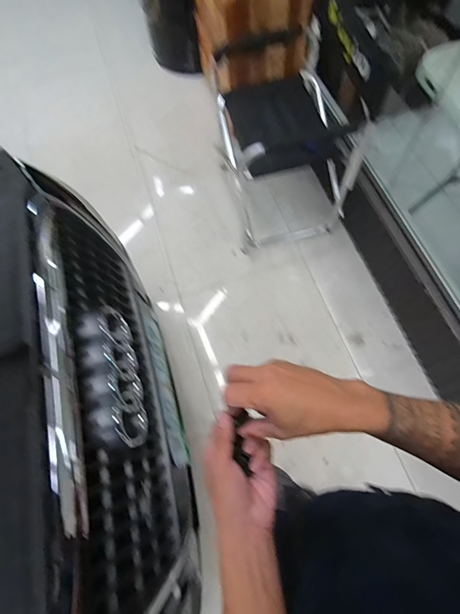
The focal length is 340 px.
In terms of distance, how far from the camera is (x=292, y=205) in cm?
168.7

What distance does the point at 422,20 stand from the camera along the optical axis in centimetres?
158.1

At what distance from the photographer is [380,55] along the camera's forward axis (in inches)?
39.19

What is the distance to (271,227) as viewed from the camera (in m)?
1.646

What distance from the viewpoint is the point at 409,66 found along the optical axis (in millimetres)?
1544

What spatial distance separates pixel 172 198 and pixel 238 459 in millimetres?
1603

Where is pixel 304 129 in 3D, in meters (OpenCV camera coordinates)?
(0.289, -0.686, 1.307)

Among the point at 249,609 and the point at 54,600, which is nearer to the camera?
the point at 249,609

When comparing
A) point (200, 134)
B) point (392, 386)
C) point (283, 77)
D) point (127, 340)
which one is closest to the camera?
point (127, 340)

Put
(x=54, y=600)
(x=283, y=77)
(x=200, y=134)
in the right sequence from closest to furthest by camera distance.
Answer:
(x=54, y=600), (x=283, y=77), (x=200, y=134)

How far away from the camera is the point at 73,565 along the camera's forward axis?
48.4 centimetres

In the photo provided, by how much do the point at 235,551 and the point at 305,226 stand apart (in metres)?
1.510

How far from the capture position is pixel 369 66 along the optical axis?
3.443 ft

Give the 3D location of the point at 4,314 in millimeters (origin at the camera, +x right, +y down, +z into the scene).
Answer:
(-390, 13, 584)

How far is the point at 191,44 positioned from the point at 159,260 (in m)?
1.340

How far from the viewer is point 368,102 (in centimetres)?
113.8

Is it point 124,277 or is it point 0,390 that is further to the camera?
point 124,277

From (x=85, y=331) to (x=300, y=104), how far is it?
4.124 ft

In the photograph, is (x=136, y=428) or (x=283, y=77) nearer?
(x=136, y=428)

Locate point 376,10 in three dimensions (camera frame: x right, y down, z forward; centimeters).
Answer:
(72.4, -146.8, 167.3)

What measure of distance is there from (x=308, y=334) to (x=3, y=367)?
113.6 centimetres

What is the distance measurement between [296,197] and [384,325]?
0.755 meters

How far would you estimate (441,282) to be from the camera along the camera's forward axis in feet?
3.923
